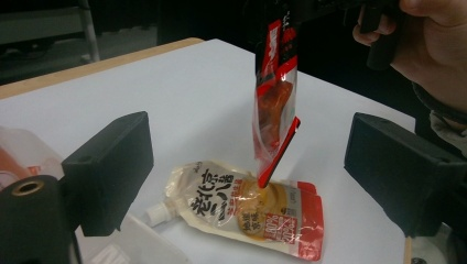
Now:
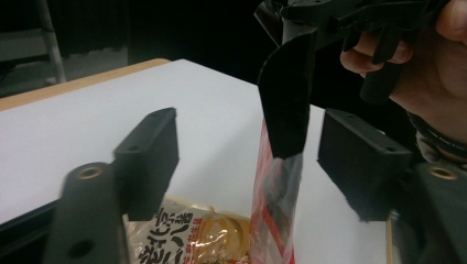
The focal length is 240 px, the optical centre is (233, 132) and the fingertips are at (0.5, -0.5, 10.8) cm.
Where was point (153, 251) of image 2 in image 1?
[202, 202]
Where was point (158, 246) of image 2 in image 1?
[205, 199]
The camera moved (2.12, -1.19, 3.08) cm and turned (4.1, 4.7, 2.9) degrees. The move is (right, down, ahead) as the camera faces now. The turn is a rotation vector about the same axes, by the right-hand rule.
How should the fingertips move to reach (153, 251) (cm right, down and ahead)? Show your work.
Match in image 1: (202, 202)
Lens distortion: small
Corrected for the turn = (202, 202) rotated by (-4.1, -4.7, -2.9) degrees = (185, 224)
Disparity in x = 185 - 153 = 32 px
Pixels from centre = 185 - 233 = -48 px
Depth = (focal length * move right - pixels from centre * move ahead) / disparity = (240 * 2.12 - (-48) * 3.08) / 32 = (508.8 - (-147.84)) / 32 = 656.64 / 32 = 20.5 cm
Right of the camera ~ -6.9 cm
Down from the camera ~ 10.3 cm
Offset = (right, down, depth) - fingertips = (-6.9, 10.3, 20.5) - (0.5, -0.5, 10.8) = (-7.4, 10.8, 9.7) cm
Between the fingers? no
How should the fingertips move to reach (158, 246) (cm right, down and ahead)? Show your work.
Match in image 1: (205, 199)
Lens distortion: small
Corrected for the turn = (205, 199) rotated by (-4.1, -4.7, -2.9) degrees = (188, 221)
Disparity in x = 188 - 158 = 30 px
Pixels from centre = 188 - 233 = -45 px
Depth = (focal length * move right - pixels from centre * move ahead) / disparity = (240 * 2.12 - (-45) * 3.08) / 30 = (508.8 - (-138.6)) / 30 = 647.4 / 30 = 21.6 cm
Right of the camera ~ -6.9 cm
Down from the camera ~ 10.4 cm
Offset = (right, down, depth) - fingertips = (-6.9, 10.4, 21.6) - (0.5, -0.5, 10.8) = (-7.4, 10.9, 10.8) cm
Between the fingers? no
